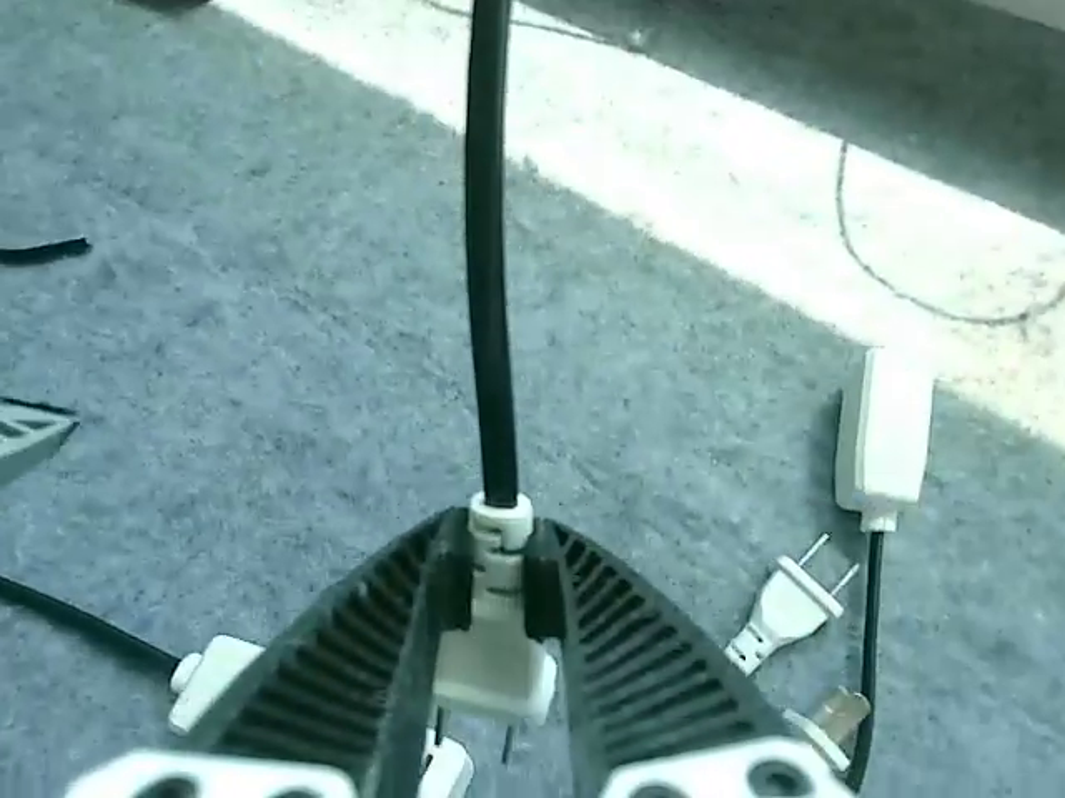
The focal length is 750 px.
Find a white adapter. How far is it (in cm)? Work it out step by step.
Pixel: (882, 428)
Endpoints: (875, 530), (890, 349)
Apparent size = sqrt((890 - 875)^2 + (530 - 349)^2) = 182 px
True size ≈ 5.7 cm
Distance = focal length * true size / apparent size = 750 * 5.7 / 182 = 23.5 cm
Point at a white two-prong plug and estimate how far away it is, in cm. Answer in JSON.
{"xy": [488, 665], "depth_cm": 12.7}
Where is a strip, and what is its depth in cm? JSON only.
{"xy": [202, 675], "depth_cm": 20.6}
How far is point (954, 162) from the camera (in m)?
0.312
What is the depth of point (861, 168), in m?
0.310
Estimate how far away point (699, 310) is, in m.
0.280
